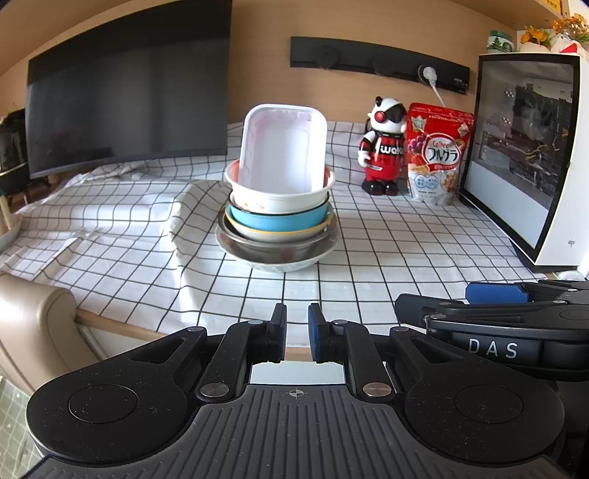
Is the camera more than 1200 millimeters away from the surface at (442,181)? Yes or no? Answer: no
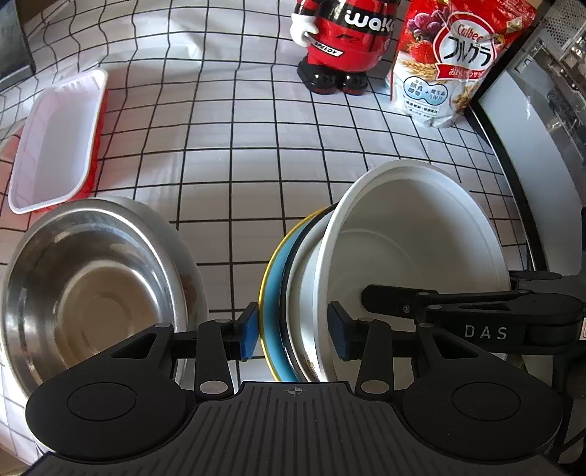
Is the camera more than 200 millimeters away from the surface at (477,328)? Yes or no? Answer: no
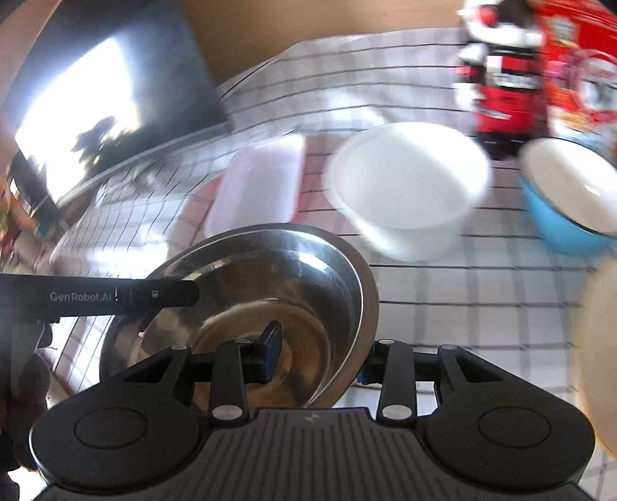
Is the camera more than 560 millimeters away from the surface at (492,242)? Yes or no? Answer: no
